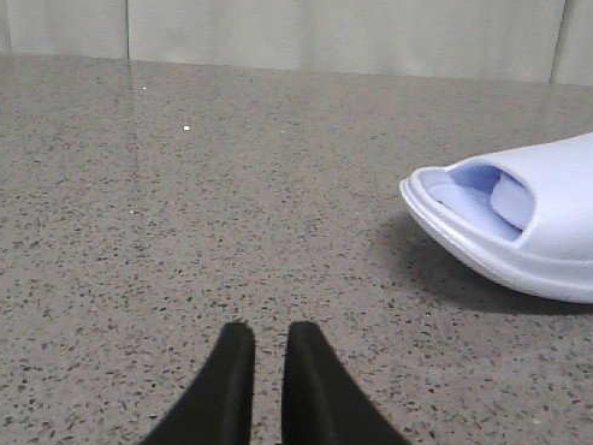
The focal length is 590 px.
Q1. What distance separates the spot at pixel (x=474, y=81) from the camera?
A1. 0.610 m

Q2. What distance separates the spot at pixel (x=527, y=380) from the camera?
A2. 0.228 m

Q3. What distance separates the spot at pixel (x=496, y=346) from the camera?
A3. 0.243 m

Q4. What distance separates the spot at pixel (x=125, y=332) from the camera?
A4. 0.233 m

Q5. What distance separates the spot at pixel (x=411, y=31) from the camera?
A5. 0.595 m

